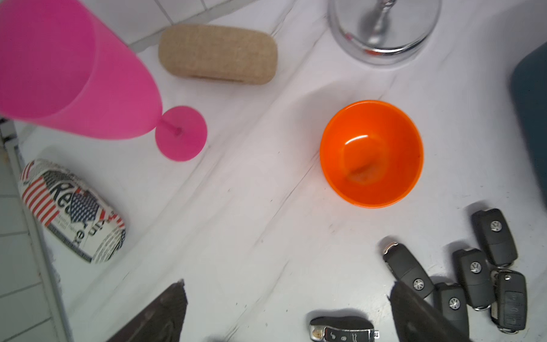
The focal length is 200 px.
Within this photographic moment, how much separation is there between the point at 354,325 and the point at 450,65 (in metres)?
0.344

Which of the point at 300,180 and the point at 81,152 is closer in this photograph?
the point at 300,180

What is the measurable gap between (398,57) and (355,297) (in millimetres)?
305

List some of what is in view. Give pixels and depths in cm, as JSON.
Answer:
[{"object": "orange bowl", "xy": [371, 153], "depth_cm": 25.7}]

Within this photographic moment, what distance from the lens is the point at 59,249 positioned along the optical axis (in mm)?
288

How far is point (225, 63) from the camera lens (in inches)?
10.27

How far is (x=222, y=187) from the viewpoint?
27.9 centimetres

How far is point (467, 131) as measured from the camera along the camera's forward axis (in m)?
0.262

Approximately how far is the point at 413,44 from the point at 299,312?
0.358 meters

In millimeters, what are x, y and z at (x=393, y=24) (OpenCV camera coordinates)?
(157, -178, 261)

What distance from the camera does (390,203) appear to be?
8.09 inches

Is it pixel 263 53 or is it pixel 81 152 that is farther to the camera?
pixel 81 152

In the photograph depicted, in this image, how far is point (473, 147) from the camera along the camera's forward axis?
0.851 ft

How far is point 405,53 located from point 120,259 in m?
0.467

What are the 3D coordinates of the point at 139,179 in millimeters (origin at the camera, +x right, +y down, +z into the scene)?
(-184, 12, 288)

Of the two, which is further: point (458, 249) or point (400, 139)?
point (458, 249)

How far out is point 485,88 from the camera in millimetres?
265

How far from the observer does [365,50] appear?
0.269 metres
